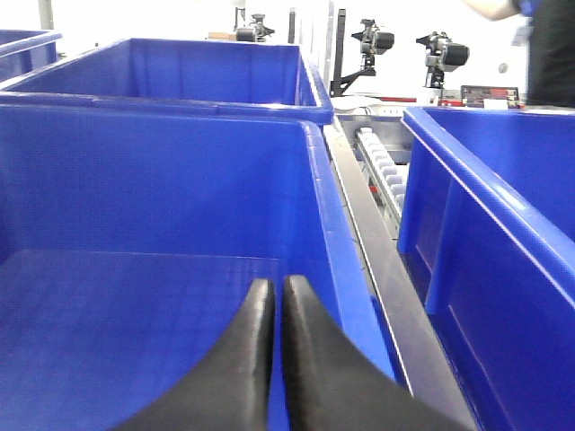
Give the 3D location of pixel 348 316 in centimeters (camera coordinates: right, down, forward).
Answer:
(2.9, 4.9, 18.3)

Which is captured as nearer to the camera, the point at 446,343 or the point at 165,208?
the point at 446,343

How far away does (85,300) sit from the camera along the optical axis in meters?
0.42

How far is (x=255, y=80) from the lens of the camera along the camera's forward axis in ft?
2.94

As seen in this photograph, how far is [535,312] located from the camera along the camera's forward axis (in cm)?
26.2

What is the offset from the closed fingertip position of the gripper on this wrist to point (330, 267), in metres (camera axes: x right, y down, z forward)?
(0.025, 0.004, 0.094)

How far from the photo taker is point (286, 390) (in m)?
0.11

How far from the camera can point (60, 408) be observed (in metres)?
0.31

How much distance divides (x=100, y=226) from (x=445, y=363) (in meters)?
0.36

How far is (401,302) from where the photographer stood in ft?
1.34

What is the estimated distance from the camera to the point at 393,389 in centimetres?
7.2

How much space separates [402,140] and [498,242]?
28.96 inches

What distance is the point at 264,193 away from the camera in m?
0.45

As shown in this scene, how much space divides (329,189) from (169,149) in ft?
0.67

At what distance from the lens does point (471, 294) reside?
34.4cm

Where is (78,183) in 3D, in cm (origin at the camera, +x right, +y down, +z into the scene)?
(-20.2, -1.3, 45.2)

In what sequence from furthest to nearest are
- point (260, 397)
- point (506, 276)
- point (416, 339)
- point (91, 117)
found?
1. point (91, 117)
2. point (416, 339)
3. point (506, 276)
4. point (260, 397)

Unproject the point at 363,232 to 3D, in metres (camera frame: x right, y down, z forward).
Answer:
(0.102, 0.043, 0.529)

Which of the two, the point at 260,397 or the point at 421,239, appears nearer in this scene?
the point at 260,397

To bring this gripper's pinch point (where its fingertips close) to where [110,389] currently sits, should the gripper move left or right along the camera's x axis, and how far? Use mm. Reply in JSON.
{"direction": "left", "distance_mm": 123}

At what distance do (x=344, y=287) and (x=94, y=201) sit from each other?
34.3 centimetres

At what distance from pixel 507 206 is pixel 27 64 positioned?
675mm

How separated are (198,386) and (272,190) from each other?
383mm

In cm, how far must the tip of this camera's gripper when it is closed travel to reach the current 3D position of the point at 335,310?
8.0

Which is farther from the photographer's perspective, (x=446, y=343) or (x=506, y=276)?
(x=446, y=343)

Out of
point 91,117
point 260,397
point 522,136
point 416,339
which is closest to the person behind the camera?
point 260,397

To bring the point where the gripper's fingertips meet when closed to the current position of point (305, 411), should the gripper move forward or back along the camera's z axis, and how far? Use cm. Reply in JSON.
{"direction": "back", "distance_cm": 4.1}
